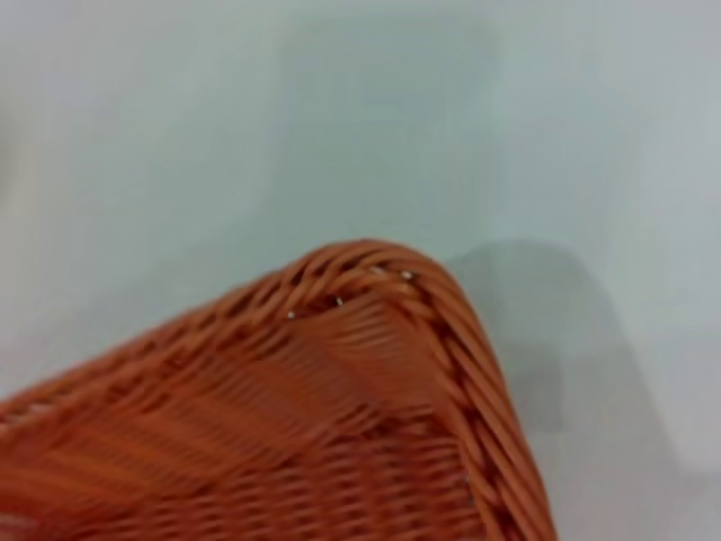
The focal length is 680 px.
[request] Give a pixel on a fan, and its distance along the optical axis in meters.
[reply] I don't see the fan anywhere in the frame.
[request] How far does the surface at (x=65, y=336) lie from the point of view of this shot?
[reply] Maybe 0.34 m.
[request] Where in the image do you see a white table, and how far from the camera (in meters)?
[reply] (x=339, y=113), 0.33 m
[request] What is the Euclidean distance between the surface at (x=648, y=515) and the basket at (x=361, y=383)?
[reply] About 0.12 m, straight-line.
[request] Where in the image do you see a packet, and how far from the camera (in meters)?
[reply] No packet in view, so I can't say.
